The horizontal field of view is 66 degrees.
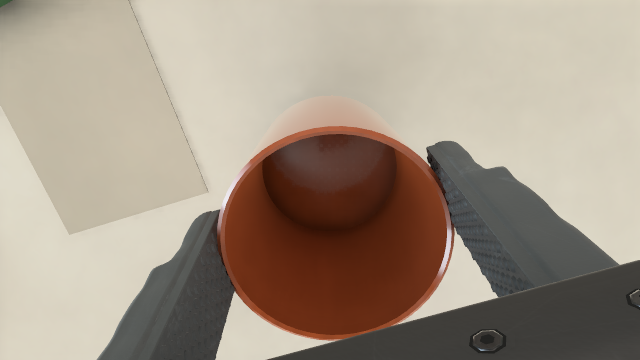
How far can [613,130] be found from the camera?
1.021 ft

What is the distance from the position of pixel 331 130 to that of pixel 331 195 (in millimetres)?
94

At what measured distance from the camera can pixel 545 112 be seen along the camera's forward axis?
0.307 metres

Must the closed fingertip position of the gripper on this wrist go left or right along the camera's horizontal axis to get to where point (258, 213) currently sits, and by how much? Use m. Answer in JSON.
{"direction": "left", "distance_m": 0.031}

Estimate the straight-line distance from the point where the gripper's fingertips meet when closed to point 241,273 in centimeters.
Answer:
4.1

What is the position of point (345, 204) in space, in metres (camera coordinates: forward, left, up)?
(0.245, -0.013, -0.012)

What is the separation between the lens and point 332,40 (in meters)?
0.292

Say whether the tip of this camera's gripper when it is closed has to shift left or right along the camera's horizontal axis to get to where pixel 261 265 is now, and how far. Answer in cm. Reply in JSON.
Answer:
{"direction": "left", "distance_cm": 2.7}

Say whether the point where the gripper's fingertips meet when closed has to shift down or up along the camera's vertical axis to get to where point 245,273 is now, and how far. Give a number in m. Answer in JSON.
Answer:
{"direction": "down", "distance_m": 0.024}

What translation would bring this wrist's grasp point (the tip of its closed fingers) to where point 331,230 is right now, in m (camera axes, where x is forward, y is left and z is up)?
(0.065, -0.002, -0.016)

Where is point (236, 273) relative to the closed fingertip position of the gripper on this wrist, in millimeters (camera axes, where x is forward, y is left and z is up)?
(-12, 33, -23)

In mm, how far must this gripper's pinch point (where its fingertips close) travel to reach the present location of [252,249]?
37

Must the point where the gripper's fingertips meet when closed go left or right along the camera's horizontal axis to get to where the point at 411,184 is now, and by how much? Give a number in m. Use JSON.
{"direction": "right", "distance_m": 0.035}

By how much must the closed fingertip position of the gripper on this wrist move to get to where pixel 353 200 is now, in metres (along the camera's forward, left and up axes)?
(0.059, -0.013, 0.000)

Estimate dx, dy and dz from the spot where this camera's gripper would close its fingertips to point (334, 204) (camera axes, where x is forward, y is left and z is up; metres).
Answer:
(0.060, -0.003, -0.002)

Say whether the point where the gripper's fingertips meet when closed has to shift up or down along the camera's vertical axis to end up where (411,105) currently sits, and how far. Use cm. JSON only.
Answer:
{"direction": "up", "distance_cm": 5.6}

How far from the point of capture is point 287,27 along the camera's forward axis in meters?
0.290

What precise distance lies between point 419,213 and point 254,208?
70 mm

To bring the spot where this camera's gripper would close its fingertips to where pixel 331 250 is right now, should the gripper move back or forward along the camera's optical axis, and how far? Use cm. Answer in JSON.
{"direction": "forward", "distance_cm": 4.8}

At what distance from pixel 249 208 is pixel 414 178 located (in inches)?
2.74
